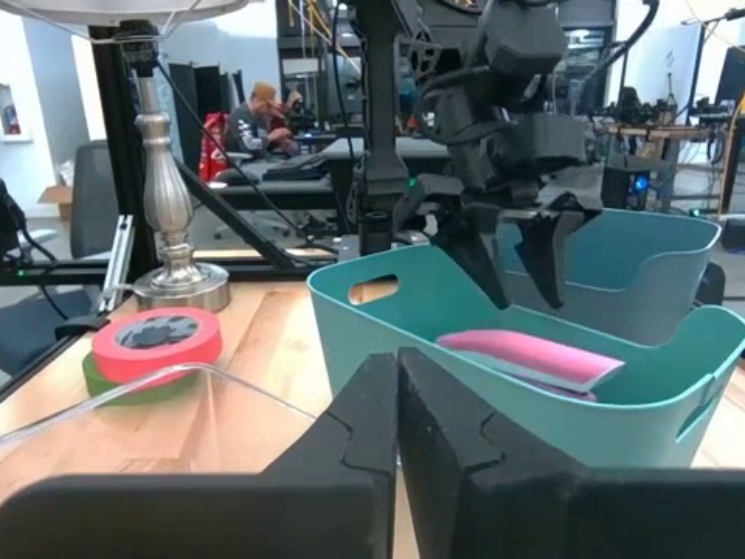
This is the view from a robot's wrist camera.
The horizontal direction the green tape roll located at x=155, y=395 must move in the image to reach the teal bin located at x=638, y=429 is right.
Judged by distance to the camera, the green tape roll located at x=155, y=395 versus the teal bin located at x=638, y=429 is farther.
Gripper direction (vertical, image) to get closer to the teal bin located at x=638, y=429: down.
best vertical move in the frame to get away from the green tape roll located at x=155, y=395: up
